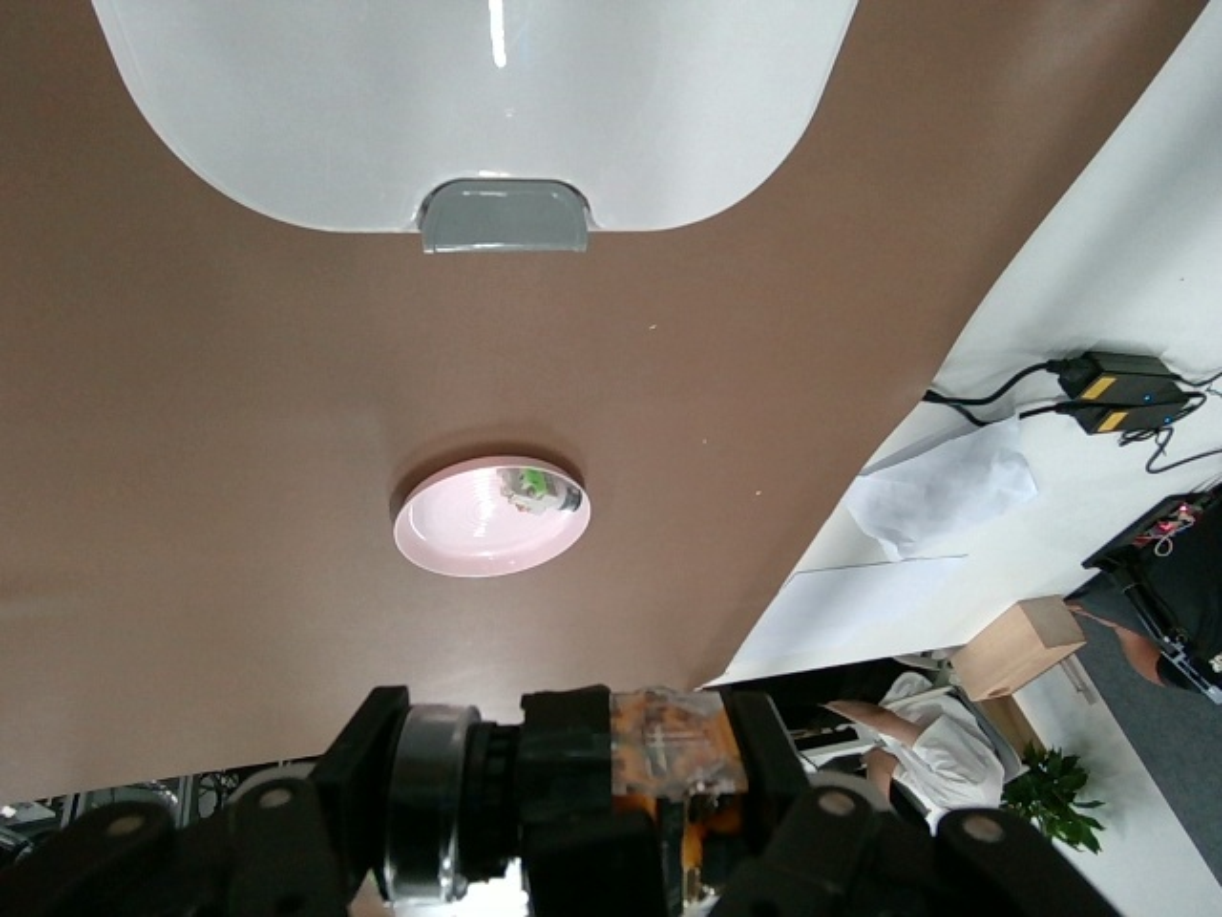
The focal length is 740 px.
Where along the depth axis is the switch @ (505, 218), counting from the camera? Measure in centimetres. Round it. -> It's roughly 28 cm from the lens.
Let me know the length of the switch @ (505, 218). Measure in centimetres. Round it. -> That's around 6 cm.
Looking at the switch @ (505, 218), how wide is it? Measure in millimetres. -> Close to 26 mm.
